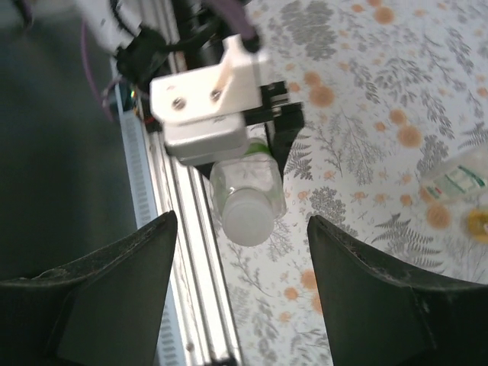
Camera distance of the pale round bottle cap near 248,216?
19 centimetres

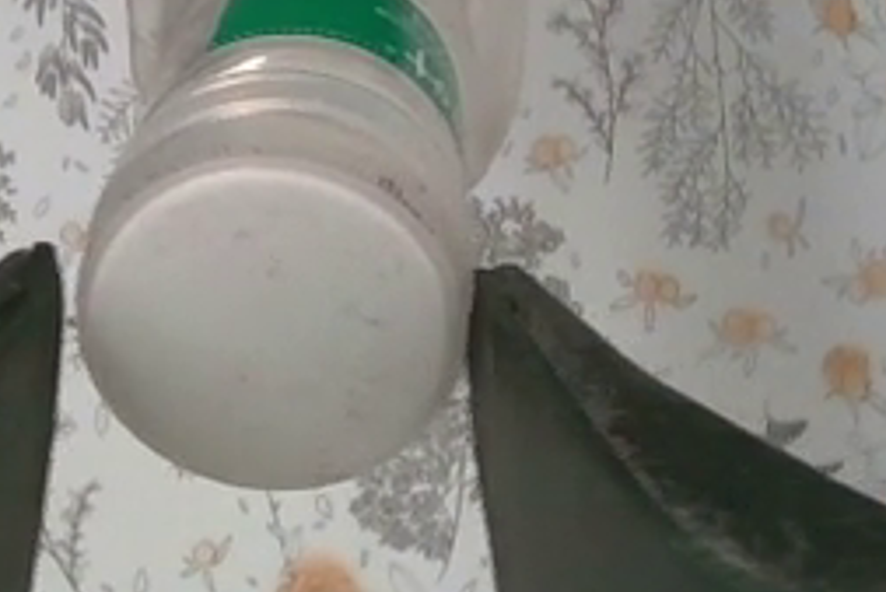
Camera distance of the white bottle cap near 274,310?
13 centimetres

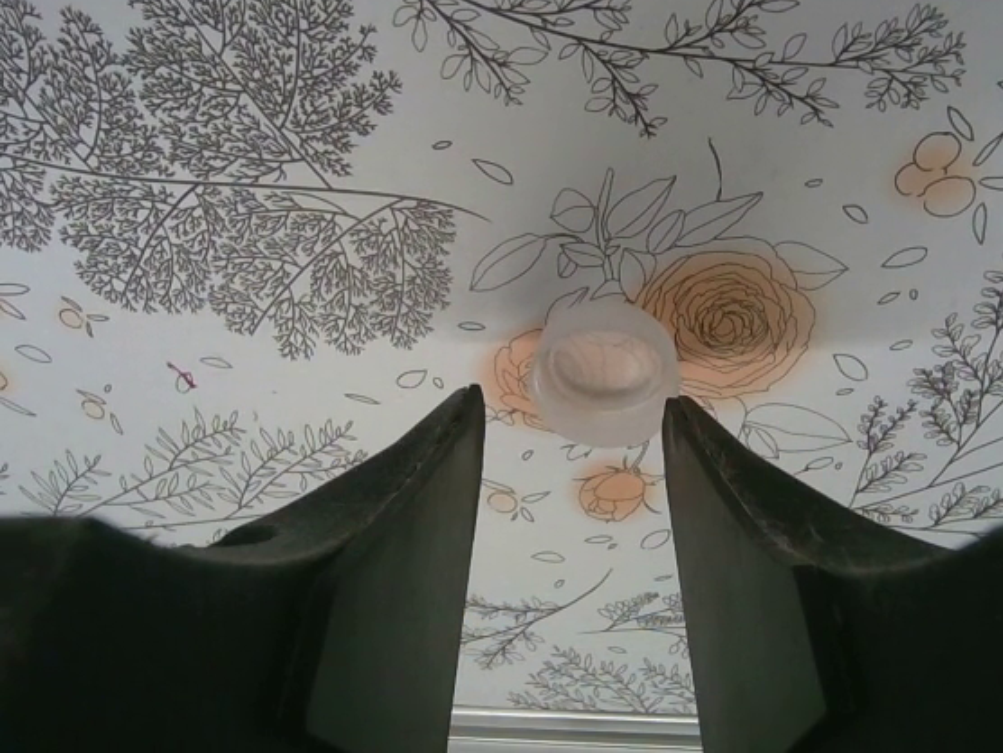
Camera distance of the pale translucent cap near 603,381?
17 centimetres

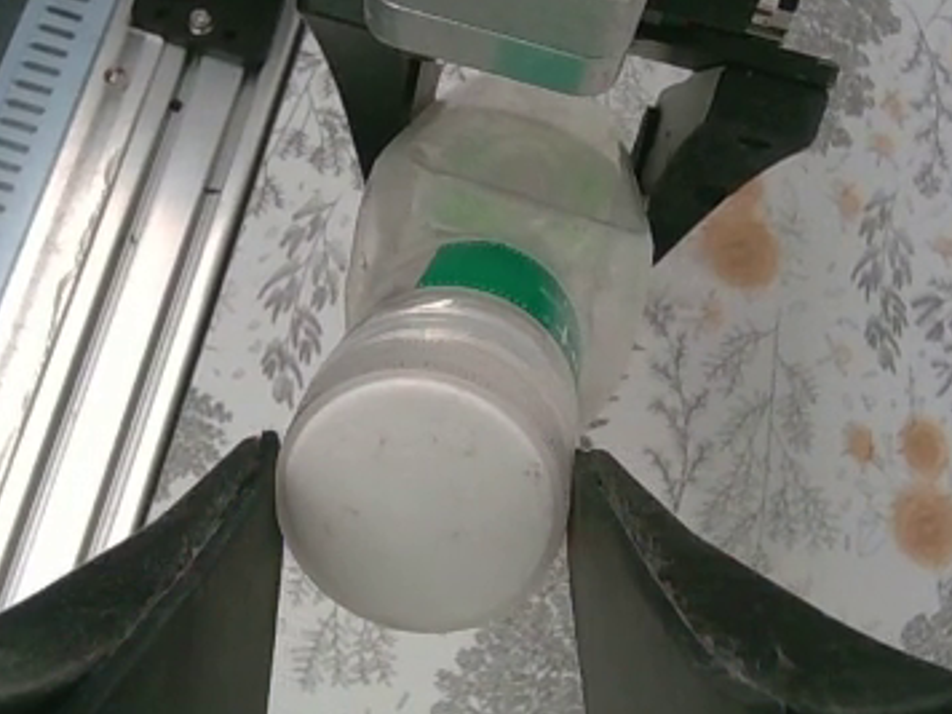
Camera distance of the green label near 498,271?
17 centimetres

